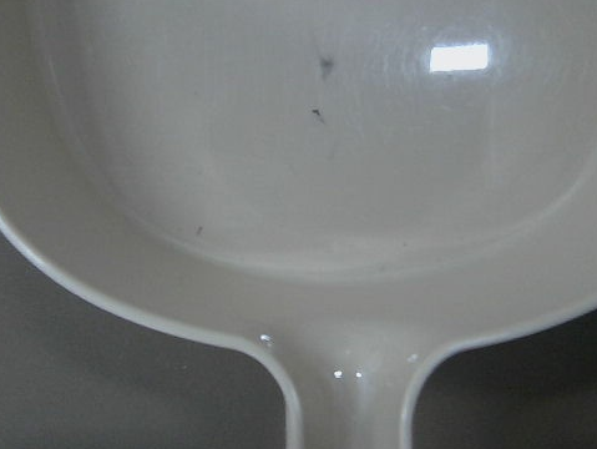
Which sits further from the lens, the spot at pixel (132, 223) or the spot at pixel (396, 381)?
Answer:
The spot at pixel (132, 223), it's more distant.
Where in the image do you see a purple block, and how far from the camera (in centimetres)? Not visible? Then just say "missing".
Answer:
missing
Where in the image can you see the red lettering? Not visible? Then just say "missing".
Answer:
missing
The spot at pixel (25, 354) to the pan located at (329, 122), how far, in centimetres? A rough figure will do. Not visible? Then just say "missing".
Answer:
14 cm
Depth of the spot at pixel (325, 262) from the viewer, in centimetres? A rough figure will do.
Answer:
It's roughly 19 cm from the lens.
